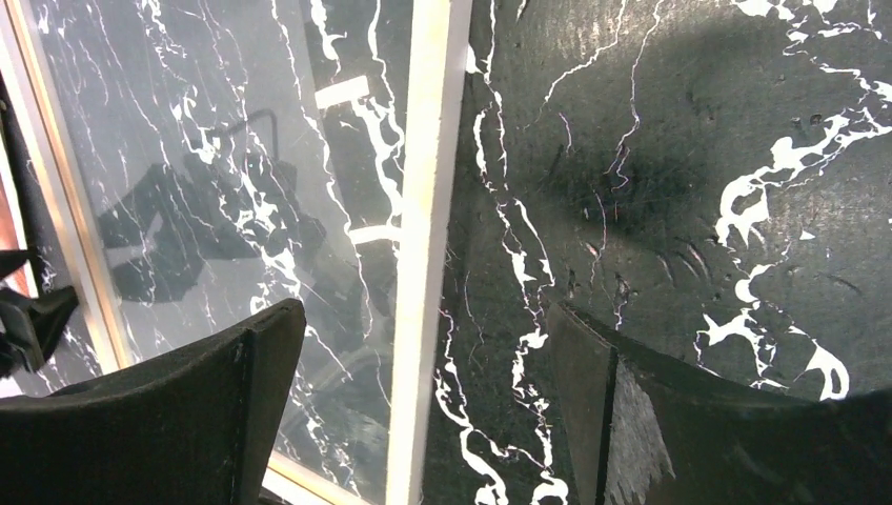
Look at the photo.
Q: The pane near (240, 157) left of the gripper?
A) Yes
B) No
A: A)
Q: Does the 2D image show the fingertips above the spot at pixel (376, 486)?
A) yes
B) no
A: A)
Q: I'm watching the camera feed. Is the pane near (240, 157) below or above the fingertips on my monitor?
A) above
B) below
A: A)
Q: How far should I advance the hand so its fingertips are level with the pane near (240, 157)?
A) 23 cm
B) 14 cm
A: B)
